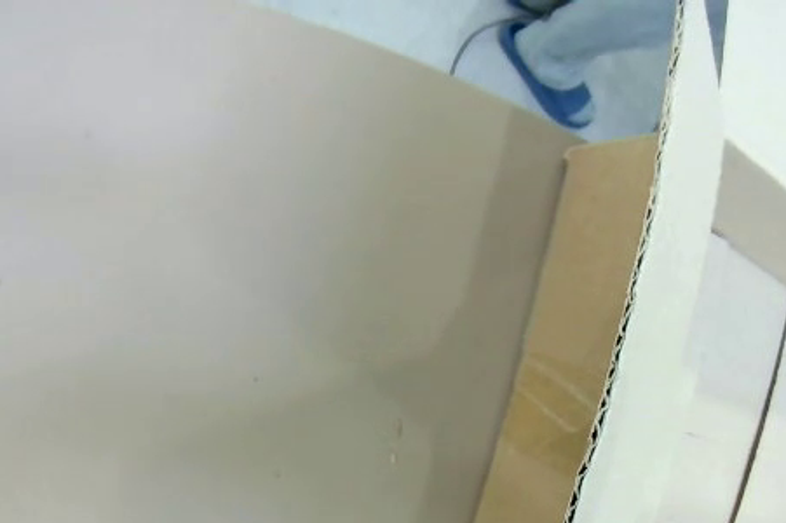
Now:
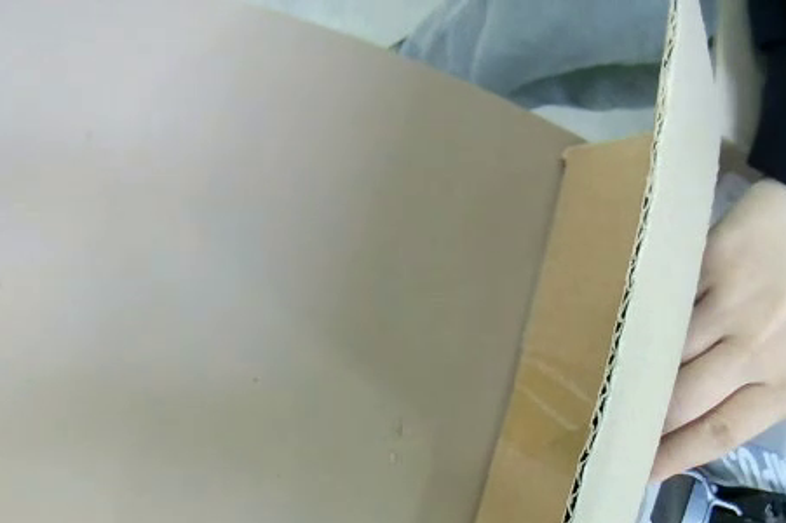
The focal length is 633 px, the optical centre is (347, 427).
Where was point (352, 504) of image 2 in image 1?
[351, 506]
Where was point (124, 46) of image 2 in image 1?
[123, 45]
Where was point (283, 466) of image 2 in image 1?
[281, 467]
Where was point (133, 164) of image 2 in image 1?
[132, 164]
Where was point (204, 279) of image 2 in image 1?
[203, 280]
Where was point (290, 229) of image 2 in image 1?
[289, 229]
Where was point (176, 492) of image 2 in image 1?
[175, 493]
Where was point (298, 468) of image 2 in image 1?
[297, 469]
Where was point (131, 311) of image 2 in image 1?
[130, 311]
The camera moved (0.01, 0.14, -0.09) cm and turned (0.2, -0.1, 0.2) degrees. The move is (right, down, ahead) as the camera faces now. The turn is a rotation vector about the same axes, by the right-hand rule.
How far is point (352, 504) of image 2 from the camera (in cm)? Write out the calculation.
Match in image 1: (351, 506)
Lens distortion: small
With the camera's turn undone = (351, 506) rotated by (-0.2, 0.1, -0.2) degrees = (352, 508)
Disparity in y = 508 − 504 = 4 px, too small to triangulate
Depth by eye ≈ 30.1 cm
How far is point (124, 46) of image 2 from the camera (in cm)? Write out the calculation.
Match in image 1: (123, 45)
Lens distortion: too large to triangulate
Depth by eye ≈ 22.3 cm
